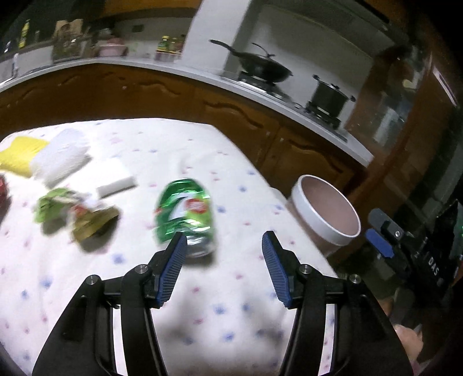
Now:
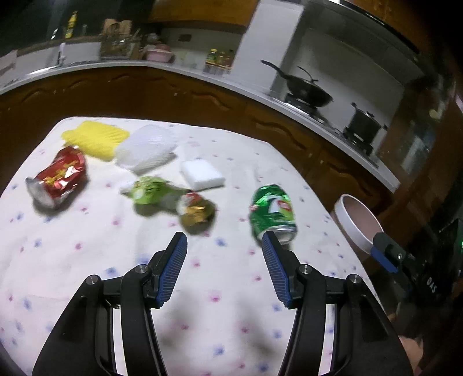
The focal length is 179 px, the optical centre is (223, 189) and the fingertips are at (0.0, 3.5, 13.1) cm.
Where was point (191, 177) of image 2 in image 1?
[94, 182]
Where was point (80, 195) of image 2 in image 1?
[4, 219]
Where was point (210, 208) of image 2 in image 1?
[102, 219]
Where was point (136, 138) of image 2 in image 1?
[49, 147]
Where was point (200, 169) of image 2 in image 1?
[107, 171]
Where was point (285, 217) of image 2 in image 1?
[191, 224]
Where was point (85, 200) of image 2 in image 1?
[7, 223]
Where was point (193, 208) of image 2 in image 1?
[78, 223]
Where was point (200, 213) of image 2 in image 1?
[88, 227]
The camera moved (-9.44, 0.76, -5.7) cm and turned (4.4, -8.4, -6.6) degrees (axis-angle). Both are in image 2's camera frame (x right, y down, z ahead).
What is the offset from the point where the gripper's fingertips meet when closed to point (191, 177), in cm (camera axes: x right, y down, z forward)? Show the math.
In image 1: (94, 182)
Lens distortion: too large to triangulate
Estimated depth ≈ 28.1 cm
Right of the camera = (x - centre x) · depth / focal length = (191 - 223) · 28.1 / 179 = -5.0 cm
Down from the camera = (y - centre y) · depth / focal length = (177 - 189) · 28.1 / 179 = -1.9 cm
Offset = (right, down, depth) - fingertips = (-5.0, -1.9, 28.1) - (0.0, 3.5, 13.1) = (-5.0, -5.4, 15.0) cm
Would closing now pinch that exact spot? no
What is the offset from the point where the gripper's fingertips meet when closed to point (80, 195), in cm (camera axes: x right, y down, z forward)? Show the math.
In image 1: (4, 219)
Lens distortion: too large to triangulate
Estimated depth ≈ 19.3 cm
Right of the camera ≈ -20.2 cm
Down from the camera ≈ 0.9 cm
Offset = (right, down, depth) - fingertips = (-20.2, 0.9, 19.3) - (0.0, 3.5, 13.1) = (-20.2, -2.6, 6.2) cm
Would closing now pinch that exact spot? no
